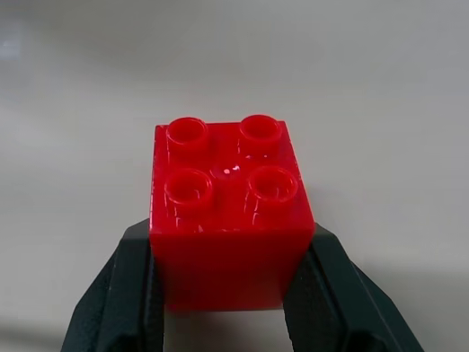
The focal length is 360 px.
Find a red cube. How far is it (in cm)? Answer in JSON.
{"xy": [231, 225], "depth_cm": 6.7}
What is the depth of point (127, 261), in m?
0.069
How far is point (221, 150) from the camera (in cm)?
8.1
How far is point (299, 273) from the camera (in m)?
0.074
